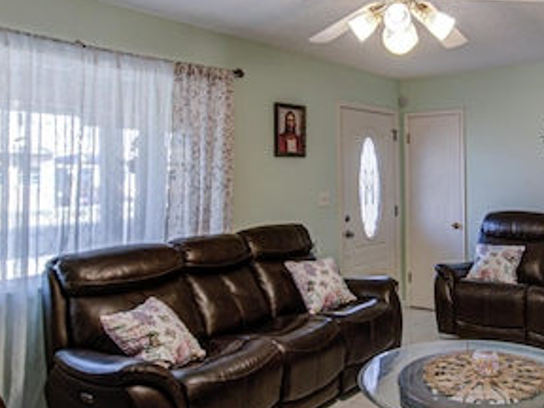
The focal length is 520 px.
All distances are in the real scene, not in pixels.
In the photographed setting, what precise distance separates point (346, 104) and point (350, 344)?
2.41m

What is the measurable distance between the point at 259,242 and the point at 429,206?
2265mm

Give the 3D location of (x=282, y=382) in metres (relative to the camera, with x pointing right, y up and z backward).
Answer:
(0.09, -0.95, -3.00)

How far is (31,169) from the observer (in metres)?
3.19

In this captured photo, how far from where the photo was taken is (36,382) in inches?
131

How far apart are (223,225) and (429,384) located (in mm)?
2071

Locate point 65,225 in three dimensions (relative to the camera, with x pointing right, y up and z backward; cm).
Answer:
(-110, -10, -335)

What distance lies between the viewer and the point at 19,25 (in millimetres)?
3163

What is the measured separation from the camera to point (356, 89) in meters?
5.07

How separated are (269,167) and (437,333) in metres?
2.06

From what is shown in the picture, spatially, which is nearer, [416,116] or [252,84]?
[252,84]

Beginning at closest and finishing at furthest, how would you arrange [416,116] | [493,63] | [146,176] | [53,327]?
1. [53,327]
2. [146,176]
3. [493,63]
4. [416,116]

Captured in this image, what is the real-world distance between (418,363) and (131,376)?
1.33 meters

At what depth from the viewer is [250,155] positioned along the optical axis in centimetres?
423

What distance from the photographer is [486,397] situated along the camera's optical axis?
2118 millimetres

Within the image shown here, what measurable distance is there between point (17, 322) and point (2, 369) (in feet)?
0.77

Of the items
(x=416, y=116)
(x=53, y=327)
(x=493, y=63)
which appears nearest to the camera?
(x=53, y=327)

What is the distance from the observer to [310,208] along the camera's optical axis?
185 inches

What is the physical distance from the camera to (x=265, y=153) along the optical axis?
4.34m

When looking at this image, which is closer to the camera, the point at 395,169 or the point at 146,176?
the point at 146,176

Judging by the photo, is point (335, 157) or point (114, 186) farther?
point (335, 157)

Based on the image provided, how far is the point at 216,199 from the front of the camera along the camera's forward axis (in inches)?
157

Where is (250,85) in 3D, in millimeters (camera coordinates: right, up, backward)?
(-137, 939, -4213)
